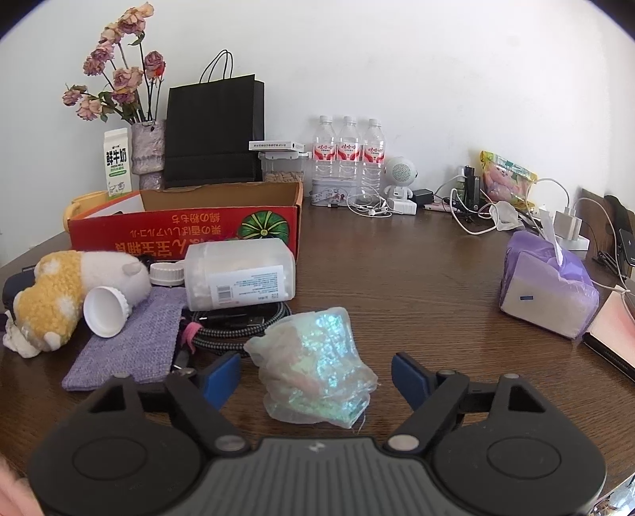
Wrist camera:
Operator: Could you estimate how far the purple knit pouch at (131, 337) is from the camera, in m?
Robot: 0.173 m
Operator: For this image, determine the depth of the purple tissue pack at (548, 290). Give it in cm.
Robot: 21.7 cm
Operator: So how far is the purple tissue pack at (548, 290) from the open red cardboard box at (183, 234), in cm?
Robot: 38.9 cm
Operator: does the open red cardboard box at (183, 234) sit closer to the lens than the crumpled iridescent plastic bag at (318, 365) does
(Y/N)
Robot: N
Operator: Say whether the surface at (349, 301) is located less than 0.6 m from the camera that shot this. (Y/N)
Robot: Y
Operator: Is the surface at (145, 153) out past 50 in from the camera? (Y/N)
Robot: N
